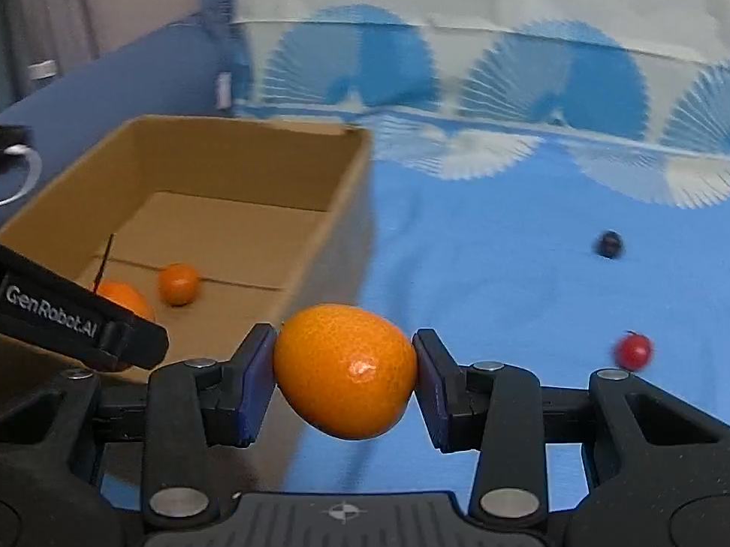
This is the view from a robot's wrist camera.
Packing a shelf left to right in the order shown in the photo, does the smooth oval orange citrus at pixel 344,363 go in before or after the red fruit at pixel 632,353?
before

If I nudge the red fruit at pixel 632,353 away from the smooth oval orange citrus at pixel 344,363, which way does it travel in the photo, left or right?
right

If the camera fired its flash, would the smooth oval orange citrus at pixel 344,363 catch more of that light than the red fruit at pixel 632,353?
yes

